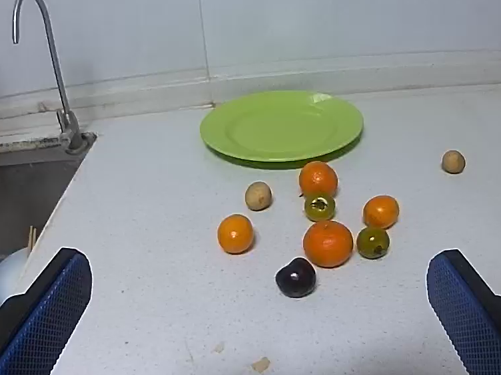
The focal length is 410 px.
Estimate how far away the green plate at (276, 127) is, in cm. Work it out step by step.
Actual span ≈ 21.5 cm
Opposite edges: (200, 130), (362, 124)
Apparent span = sqrt((362 - 200)^2 + (130 - 124)^2) = 162 px
Depth = focal length * actual span / apparent span = 410 * 21.5 / 162 = 54.4 cm
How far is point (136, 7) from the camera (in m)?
0.61
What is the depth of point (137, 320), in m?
0.28
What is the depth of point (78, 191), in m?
0.46
